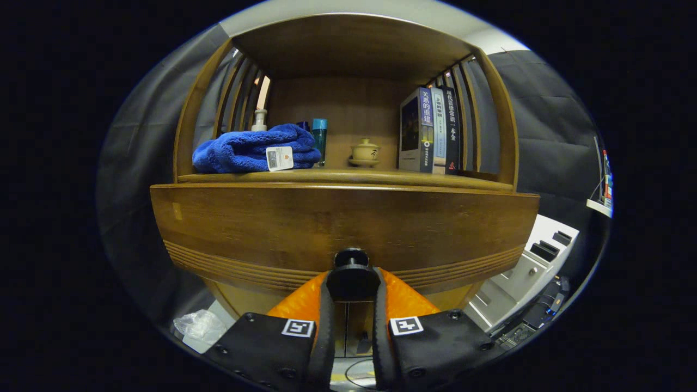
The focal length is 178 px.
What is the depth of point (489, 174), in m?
0.28
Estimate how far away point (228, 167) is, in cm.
17.3
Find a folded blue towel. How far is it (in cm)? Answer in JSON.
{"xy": [253, 149], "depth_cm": 19.0}
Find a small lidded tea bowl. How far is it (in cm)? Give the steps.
Position in the image: (365, 151)
Endpoints: (351, 152), (378, 154)
Span in the image = √((378 - 351)² + (154 - 152)²) = 27 px
Physical span ≈ 7.3 cm
Depth = focal length · physical span / span in the image = 178 · 7.3 / 27 = 48.1 cm
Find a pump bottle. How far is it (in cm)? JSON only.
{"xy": [259, 119], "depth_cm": 39.0}
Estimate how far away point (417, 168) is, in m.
0.40
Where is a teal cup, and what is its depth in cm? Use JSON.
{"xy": [319, 136], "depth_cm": 42.8}
